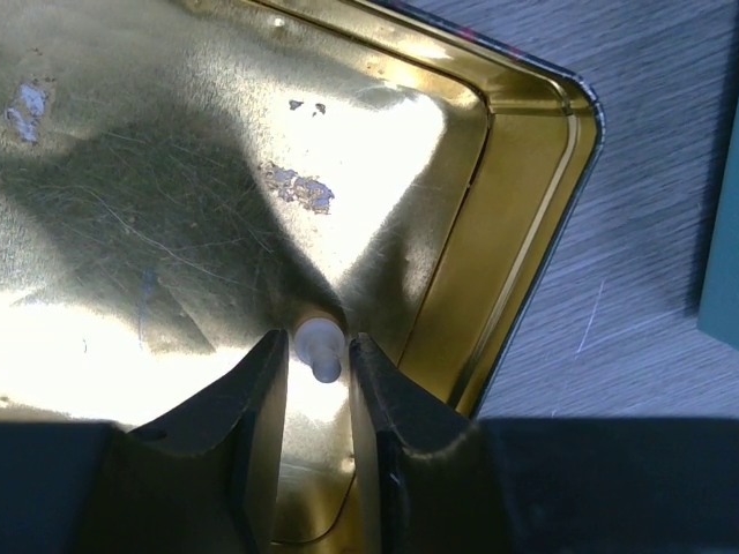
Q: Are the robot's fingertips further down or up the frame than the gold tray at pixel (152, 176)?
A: down
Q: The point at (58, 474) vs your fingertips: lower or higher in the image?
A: lower
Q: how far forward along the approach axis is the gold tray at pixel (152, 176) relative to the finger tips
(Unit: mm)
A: 30 millimetres
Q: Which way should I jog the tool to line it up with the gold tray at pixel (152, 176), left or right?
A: left
